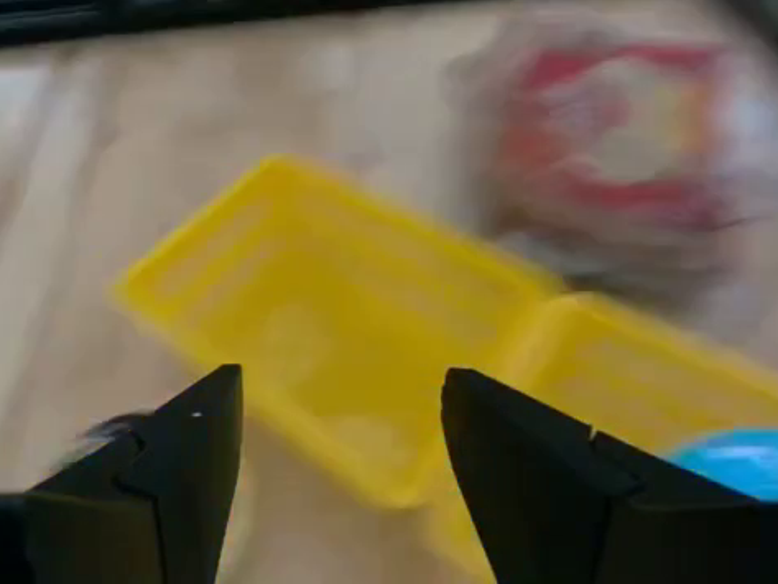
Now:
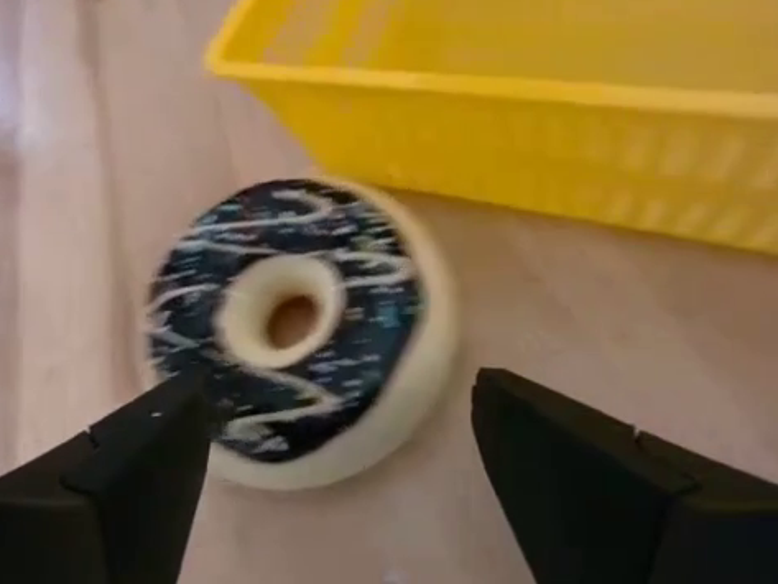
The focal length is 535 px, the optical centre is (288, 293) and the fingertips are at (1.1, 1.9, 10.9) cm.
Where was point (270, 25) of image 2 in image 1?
[161, 275]
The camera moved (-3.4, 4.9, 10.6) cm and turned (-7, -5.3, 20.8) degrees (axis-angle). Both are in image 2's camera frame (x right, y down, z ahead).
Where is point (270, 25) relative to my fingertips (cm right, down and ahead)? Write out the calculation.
Match in image 1: (161, 275)
Lens distortion: small
Without the rotation = (161, 275) rotated by (7, 5.3, -20.8) degrees = (201, 248)
Disparity in y = 248 - 25 = 223 px
Pixels from centre = 248 - 293 = -45 px
Depth = (focal length · move down - pixels from centre · move ahead) / disparity = (535 · 4.9 - (-45) · 10.6) / 223 = (2621.5 - (-477)) / 223 = 3098.5 / 223 = 13.9 cm
Right of the camera = (x - centre x) · depth / focal length = (270 - 288) · 13.9 / 535 = -0.5 cm
Down from the camera = (y - centre y) · depth / focal length = (25 - 293) · 13.9 / 535 = -7.0 cm
From the fingertips = (right, down, depth) - fingertips = (-0.5, -7.0, 13.9) - (1.1, 1.9, 10.9) = (-1.6, -8.9, 3.0) cm
Would closing now pinch that exact spot? no
